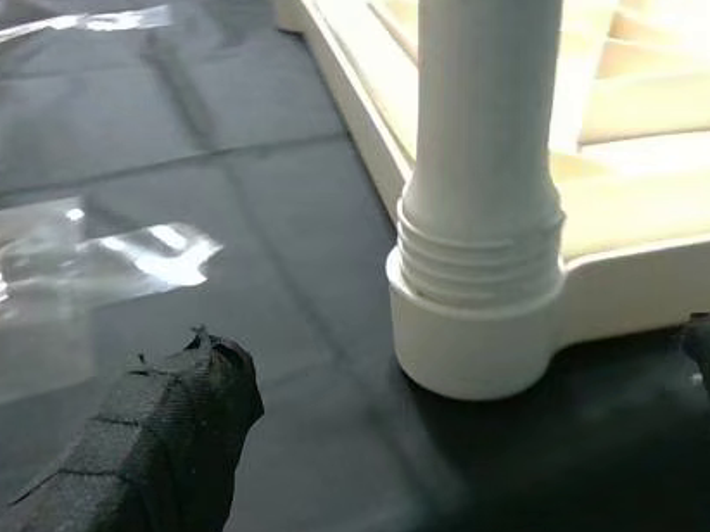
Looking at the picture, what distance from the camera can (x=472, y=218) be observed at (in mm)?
193

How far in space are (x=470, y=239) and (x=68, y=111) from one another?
362 mm

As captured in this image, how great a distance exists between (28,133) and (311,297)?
0.847ft

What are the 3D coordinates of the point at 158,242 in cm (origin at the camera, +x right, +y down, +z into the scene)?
(-8.6, -1.0, 32.5)

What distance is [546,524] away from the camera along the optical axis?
189mm

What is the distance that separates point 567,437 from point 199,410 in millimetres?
150

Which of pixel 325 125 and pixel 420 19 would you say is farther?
pixel 325 125

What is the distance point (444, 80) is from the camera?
0.594 ft

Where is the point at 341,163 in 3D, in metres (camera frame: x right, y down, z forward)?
(-0.006, -0.056, 0.387)

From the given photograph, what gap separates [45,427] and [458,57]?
0.167m

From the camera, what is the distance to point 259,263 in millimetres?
304

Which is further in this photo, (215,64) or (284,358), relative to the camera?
(215,64)

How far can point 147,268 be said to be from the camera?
1.004 ft

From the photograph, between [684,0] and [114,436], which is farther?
[684,0]

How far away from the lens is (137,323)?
0.272 m

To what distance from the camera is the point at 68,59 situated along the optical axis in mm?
569

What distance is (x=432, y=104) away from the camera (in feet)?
0.613

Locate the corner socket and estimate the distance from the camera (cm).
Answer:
(475, 320), 20.5 cm
